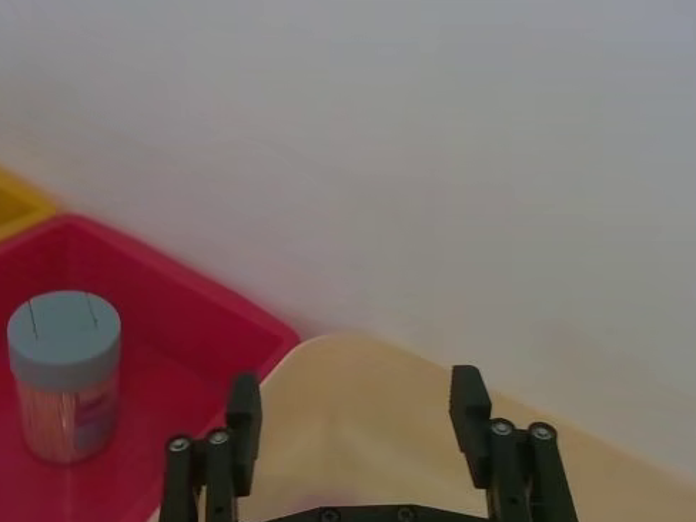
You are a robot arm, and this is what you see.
(1) The surface at [213, 149] — depth, in inches? Answer in JSON.
Solution: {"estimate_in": 12.3}
(2) The surface at [30, 511] — depth, in inches? Answer in JSON.
Solution: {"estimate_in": 10.2}
(3) The surface at [444, 124] — depth, in inches? Answer in JSON.
Solution: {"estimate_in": 10.2}
(4) The surface at [226, 368] — depth, in inches? Answer in JSON.
Solution: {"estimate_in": 13.0}
(5) The surface at [638, 120] — depth, in inches? Answer in JSON.
Solution: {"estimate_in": 8.9}
(6) The surface at [240, 327] — depth, in inches? Answer in JSON.
Solution: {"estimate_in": 12.3}
(7) What distance separates the surface at [323, 59] from the camera, in inches? Answer in JSON.
Solution: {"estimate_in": 10.6}
